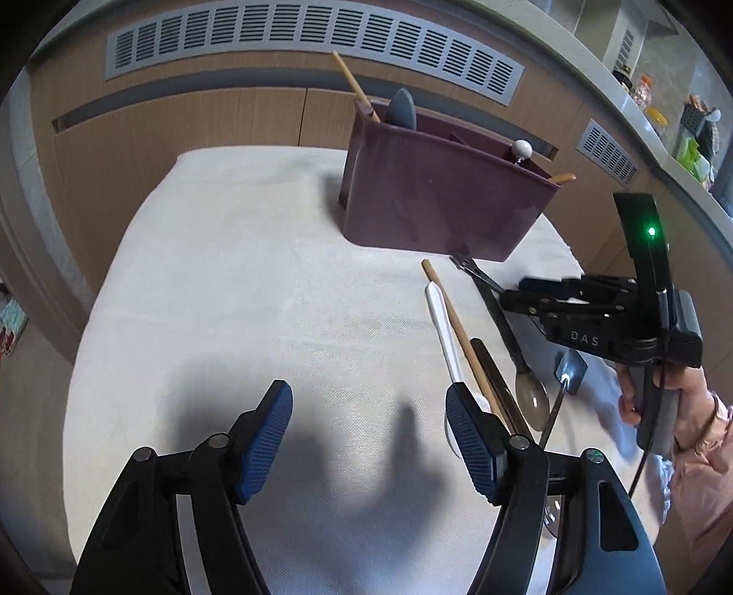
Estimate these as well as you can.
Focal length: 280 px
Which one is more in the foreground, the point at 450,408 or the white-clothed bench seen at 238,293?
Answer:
the point at 450,408
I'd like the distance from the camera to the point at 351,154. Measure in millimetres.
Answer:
209 millimetres
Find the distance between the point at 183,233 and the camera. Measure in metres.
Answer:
0.195 metres
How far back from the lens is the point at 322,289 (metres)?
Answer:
0.193 metres
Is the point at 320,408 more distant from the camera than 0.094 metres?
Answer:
yep
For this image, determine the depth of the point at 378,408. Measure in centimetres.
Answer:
15.2 centimetres
